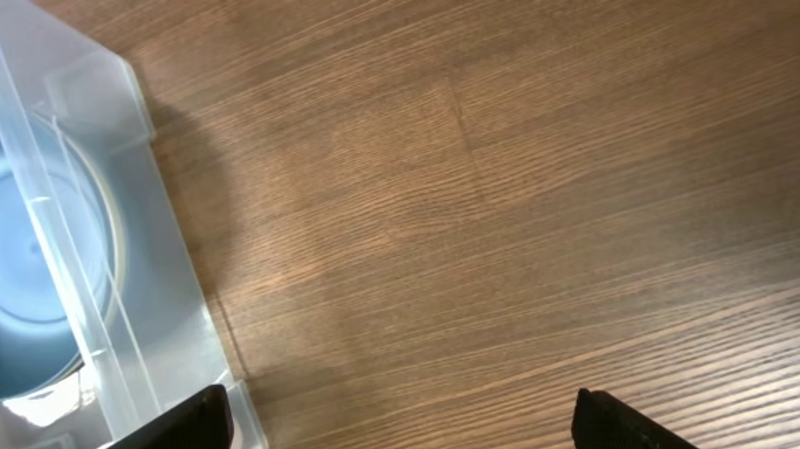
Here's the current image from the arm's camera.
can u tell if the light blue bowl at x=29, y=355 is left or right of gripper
I'd say left.

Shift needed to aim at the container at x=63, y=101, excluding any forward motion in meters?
The offset is 0.212 m left and 0.040 m up.

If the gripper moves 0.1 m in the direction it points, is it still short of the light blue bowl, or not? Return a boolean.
true

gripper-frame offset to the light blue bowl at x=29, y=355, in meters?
The fingertips will meet the light blue bowl at x=29, y=355 after a gripper-frame move of 0.287 m left, 0.139 m down and 0.189 m forward.

